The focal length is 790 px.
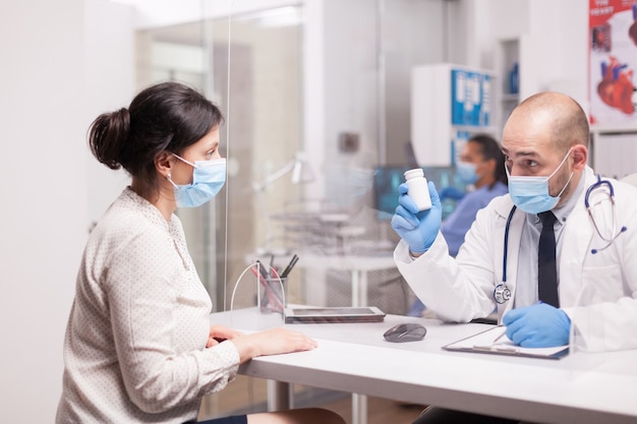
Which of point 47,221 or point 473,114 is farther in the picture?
point 473,114

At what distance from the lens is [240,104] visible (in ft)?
13.9

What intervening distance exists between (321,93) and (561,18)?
2.87 metres

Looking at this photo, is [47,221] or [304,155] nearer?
[47,221]

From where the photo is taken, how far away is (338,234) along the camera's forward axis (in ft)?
14.0

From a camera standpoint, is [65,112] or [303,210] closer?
[65,112]

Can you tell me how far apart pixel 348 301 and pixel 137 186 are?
2337 mm

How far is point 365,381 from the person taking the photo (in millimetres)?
1441

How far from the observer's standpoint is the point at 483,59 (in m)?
5.73

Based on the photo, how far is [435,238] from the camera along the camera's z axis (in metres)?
1.86

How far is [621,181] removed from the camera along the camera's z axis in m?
1.84

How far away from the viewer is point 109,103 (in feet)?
11.2

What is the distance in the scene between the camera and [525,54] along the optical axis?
4492 mm

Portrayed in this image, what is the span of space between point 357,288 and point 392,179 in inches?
41.6

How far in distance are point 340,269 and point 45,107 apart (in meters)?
1.86

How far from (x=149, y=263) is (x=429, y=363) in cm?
57

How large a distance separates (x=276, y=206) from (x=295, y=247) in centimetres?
30

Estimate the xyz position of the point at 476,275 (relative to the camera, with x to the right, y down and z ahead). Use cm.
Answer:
(41, 16, 205)

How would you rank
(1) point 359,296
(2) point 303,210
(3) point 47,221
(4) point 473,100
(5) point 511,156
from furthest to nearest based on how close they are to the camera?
1. (4) point 473,100
2. (2) point 303,210
3. (1) point 359,296
4. (3) point 47,221
5. (5) point 511,156

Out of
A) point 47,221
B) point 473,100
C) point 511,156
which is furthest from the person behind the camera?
point 473,100

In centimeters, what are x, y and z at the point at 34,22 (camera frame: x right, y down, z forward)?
(-95, -63, 262)

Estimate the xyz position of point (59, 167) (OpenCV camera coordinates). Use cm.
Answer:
(-89, -15, 271)

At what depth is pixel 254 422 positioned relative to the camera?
163 centimetres
